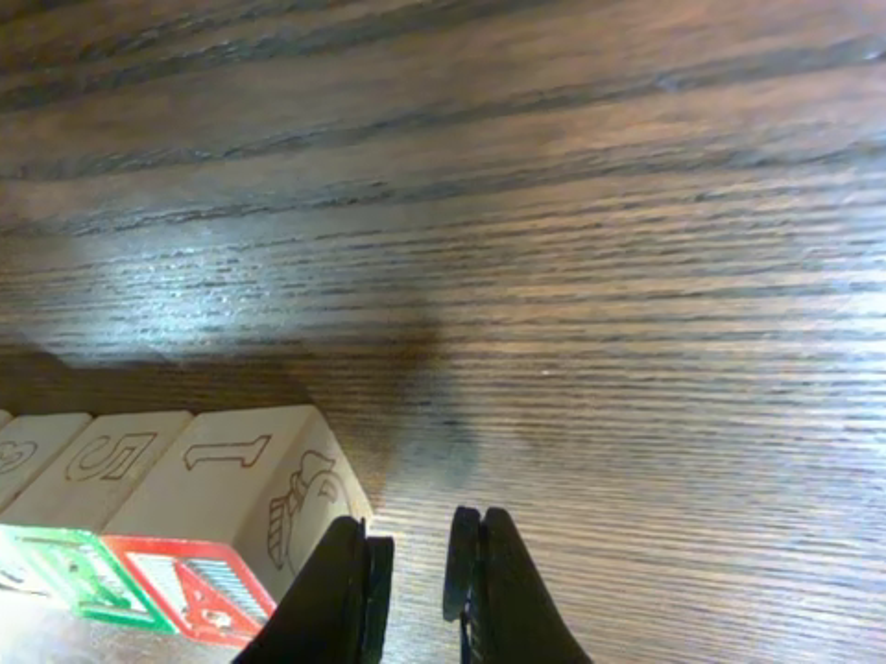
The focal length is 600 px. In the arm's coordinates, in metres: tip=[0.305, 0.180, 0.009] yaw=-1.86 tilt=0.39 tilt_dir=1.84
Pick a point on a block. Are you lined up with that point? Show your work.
Block: pixel (215, 532)
Going straight down, the gripper lands at: (412, 467)
Error right in the picture ≈ -0.022 m
Error up in the picture ≈ 0.009 m (as if seen from straight overhead; perspective puts the point's pixel below the landing spot)
Picture right, in the arm's axes = (cos(yaw), sin(yaw)) = (cos(-1.86), sin(-1.86)) = (-0.285, -0.958)
Picture up, in the arm's axes = (-sin(yaw), cos(yaw)) = (0.958, -0.285)
Move = error right × picture right + error up × picture up = -0.022 × (-0.285, -0.958) + 0.009 × (0.958, -0.285) = (0.015, 0.019) m
New position = tip + move = (0.305, 0.180) + (0.015, 0.019) = (0.320, 0.199) m
Length of the move = √(0.015² + 0.019²) = 0.024 m
Lined up (within 0.02 m)? 0.024 ≥ 0.02, so no
